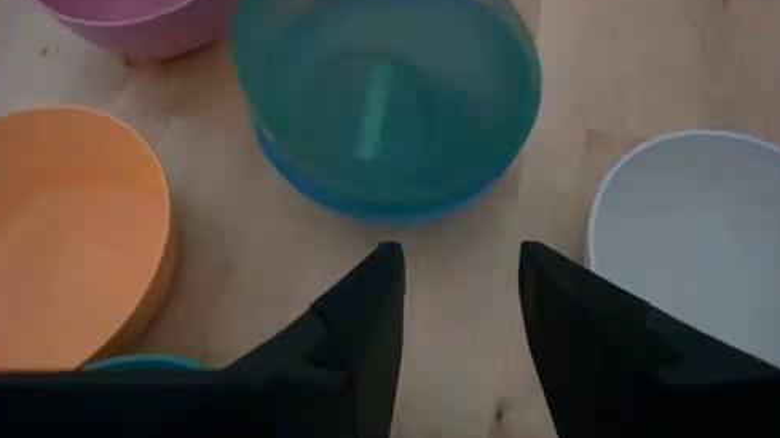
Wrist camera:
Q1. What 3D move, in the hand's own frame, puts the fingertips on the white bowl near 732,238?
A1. 0.186 m to the right, 0.090 m down, 0.195 m forward

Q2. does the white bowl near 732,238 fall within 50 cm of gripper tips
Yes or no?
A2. yes

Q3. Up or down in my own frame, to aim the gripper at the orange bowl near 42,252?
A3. down

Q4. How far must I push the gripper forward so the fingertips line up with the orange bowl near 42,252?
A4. 0.200 m

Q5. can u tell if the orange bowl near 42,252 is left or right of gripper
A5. left

